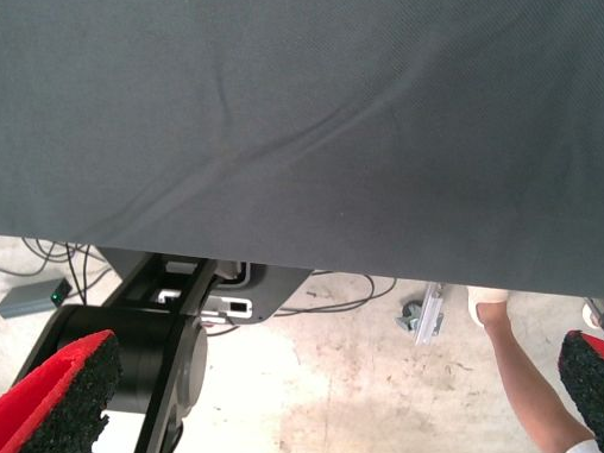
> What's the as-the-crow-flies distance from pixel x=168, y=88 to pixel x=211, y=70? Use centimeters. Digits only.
2.1
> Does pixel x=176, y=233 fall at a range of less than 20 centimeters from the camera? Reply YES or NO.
NO
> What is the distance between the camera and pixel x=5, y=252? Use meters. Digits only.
1.470
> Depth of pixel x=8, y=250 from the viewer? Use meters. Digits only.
1.466
